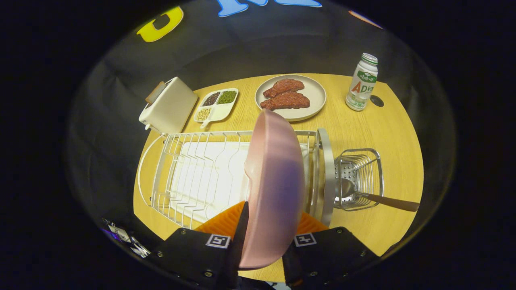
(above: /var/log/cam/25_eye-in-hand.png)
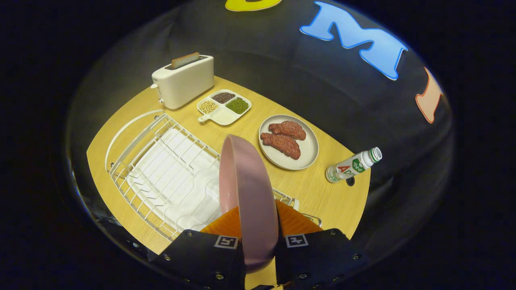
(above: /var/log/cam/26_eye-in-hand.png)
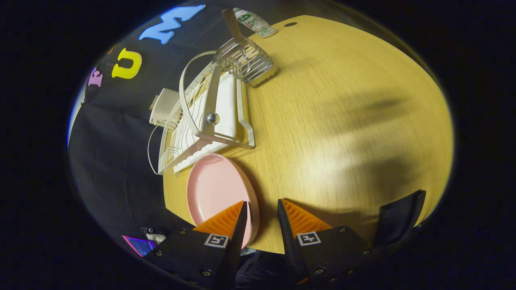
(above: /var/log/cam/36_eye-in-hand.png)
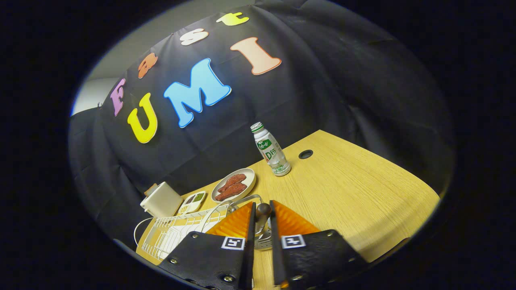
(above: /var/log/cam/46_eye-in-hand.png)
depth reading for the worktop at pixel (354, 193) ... 196 millimetres
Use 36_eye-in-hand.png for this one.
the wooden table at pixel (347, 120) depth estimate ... 121 millimetres
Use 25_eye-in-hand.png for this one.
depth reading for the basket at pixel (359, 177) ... 212 millimetres
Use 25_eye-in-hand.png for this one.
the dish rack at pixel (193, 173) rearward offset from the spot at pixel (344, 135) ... 67 millimetres
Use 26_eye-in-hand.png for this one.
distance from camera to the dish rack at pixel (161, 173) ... 270 millimetres
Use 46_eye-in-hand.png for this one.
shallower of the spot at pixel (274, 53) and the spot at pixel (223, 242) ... The spot at pixel (223, 242)
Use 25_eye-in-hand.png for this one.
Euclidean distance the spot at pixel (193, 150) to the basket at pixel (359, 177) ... 438 millimetres
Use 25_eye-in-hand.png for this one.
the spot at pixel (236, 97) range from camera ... 414 millimetres
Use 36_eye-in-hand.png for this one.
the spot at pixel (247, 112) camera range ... 228 millimetres
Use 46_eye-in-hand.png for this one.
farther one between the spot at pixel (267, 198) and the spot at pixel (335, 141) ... The spot at pixel (335, 141)
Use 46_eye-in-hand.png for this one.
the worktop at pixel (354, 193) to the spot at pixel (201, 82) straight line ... 760 millimetres
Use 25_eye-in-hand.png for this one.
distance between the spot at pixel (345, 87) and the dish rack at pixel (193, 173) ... 546 millimetres
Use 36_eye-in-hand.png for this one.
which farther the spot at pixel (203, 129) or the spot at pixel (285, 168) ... The spot at pixel (285, 168)
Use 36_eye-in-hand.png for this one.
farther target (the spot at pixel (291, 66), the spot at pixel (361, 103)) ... The spot at pixel (291, 66)
